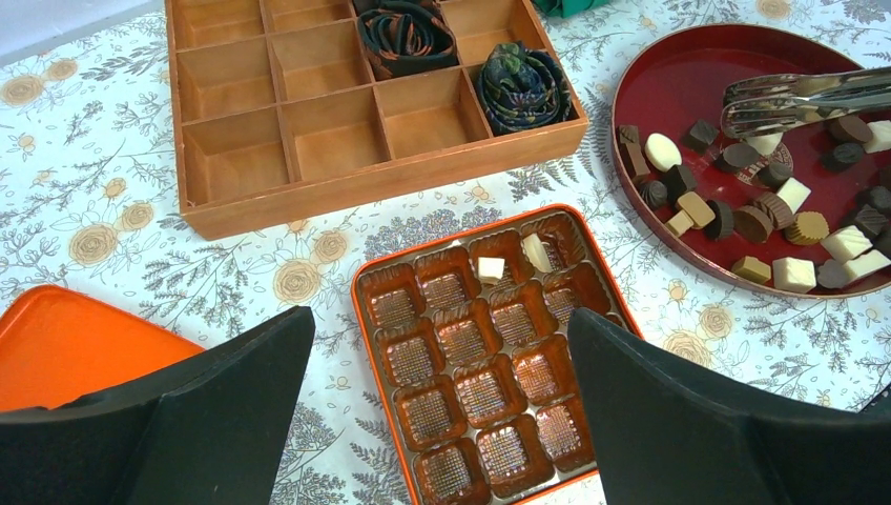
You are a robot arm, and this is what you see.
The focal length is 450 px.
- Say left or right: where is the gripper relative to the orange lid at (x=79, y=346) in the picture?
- right
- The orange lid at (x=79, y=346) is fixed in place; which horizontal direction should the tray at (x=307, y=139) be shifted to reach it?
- left
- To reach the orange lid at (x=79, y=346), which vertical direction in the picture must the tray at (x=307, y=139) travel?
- down
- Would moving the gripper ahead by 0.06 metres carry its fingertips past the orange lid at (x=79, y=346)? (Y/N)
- N
